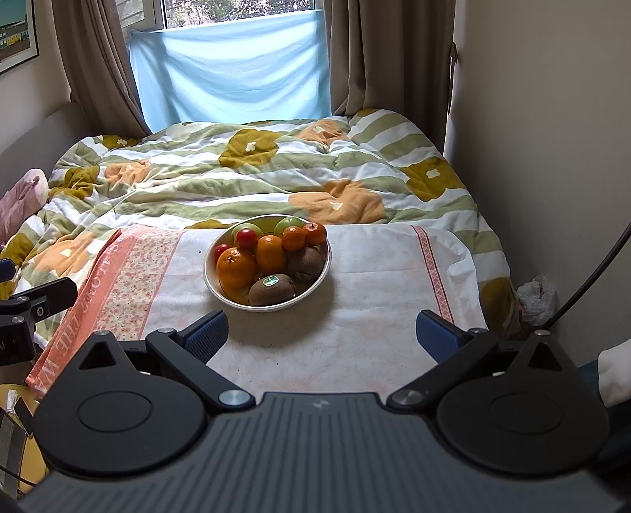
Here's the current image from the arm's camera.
| viewer distance to the spot at pixel (x=557, y=286) (cm) | 64.6 |
| Distance (the spot at pixel (x=241, y=98), the spot at pixel (x=251, y=47)) (cm) | 30.4 |
| lens-to-spot at pixel (x=166, y=174) distance (cm) | 104.2 |
| the spot at pixel (x=420, y=294) depth (from camera) (cm) | 42.3 |
